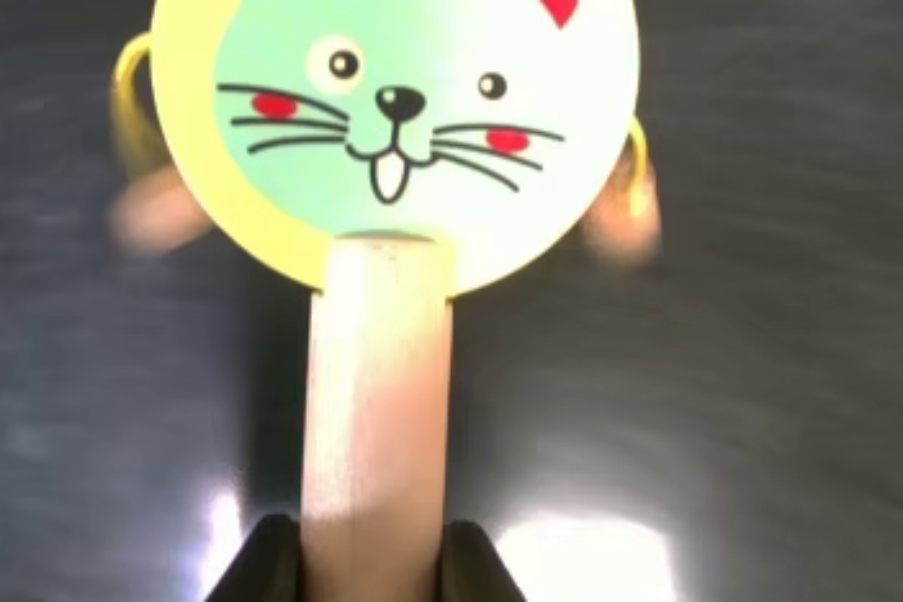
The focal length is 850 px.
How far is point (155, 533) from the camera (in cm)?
17.1
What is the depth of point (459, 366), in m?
0.17
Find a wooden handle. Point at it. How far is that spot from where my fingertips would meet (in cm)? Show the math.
Where the fingertips would meet: pixel (371, 534), depth ≈ 9.9 cm
Wooden handle: pixel (382, 315), depth ≈ 8.4 cm
Forward = object depth − fingertip depth = 8.4 − 9.9 = -1.5 cm
Right of the fingertips ≈ 0.1 cm
Down from the fingertips ≈ -2.7 cm
Total distance = √(forward² + right² + down²) = √((-1.5)² + 0.1² + (-2.7)²) = 3.1 cm
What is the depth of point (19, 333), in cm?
17.1
